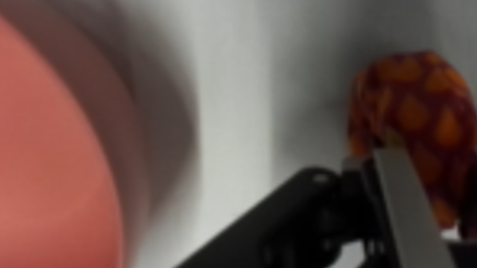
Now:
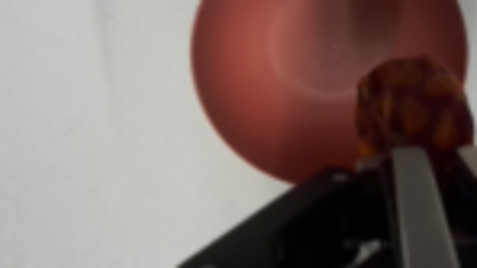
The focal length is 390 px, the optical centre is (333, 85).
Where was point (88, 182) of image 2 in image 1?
out of view
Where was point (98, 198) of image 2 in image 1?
out of view
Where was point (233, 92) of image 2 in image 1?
out of view
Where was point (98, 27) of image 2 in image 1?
out of view
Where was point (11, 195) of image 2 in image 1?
out of view
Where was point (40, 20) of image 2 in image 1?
out of view
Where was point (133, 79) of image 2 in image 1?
out of view
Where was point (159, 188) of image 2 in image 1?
out of view
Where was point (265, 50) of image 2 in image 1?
out of view
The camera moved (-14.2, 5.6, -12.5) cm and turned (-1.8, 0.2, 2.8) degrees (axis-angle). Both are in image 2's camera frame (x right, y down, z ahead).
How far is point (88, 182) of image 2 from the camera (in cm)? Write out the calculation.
In image 1: out of view, so can't triangulate
Depth by eye ≈ 33.3 cm
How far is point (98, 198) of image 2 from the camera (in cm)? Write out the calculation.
In image 1: out of view, so can't triangulate
Depth by eye ≈ 33.7 cm
